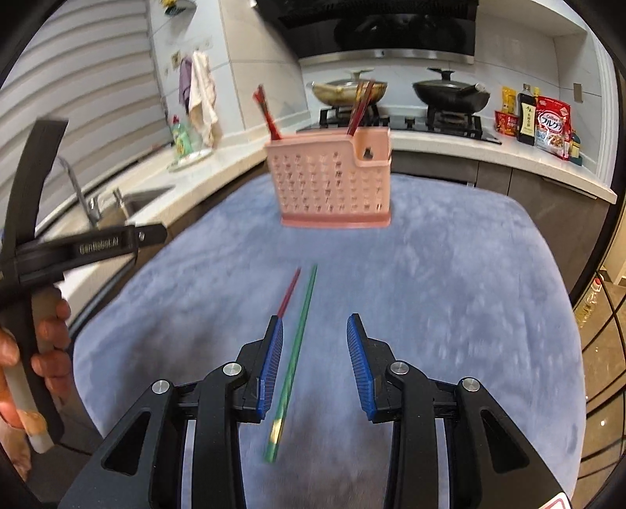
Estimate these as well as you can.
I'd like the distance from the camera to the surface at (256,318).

27 cm

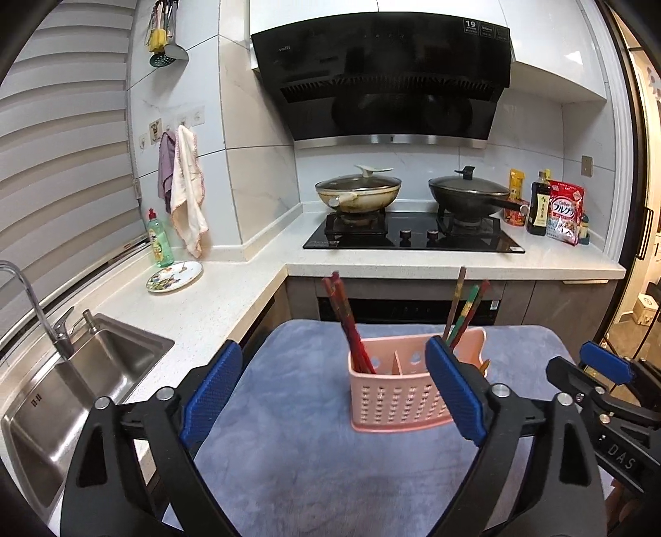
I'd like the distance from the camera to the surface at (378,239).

84 cm

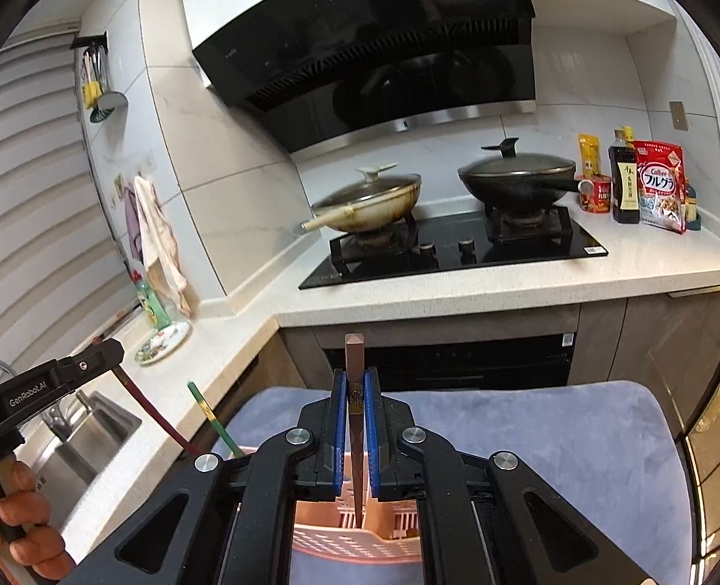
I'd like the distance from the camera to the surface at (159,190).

62 cm

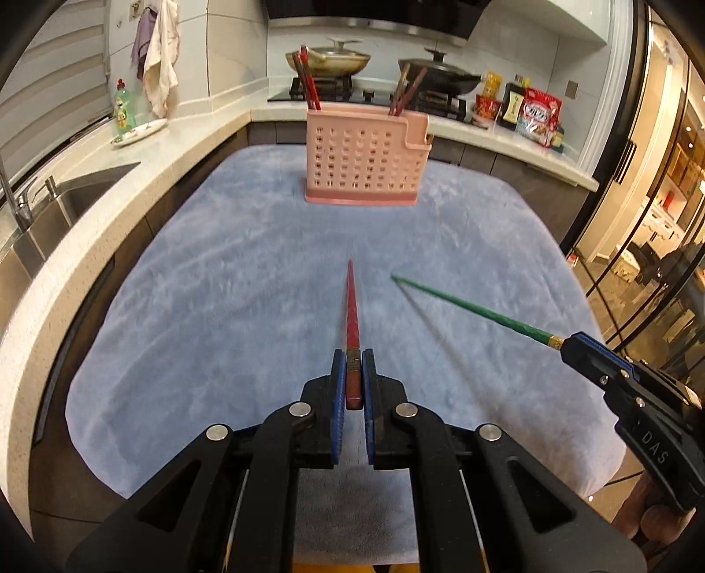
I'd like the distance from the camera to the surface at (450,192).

49 cm

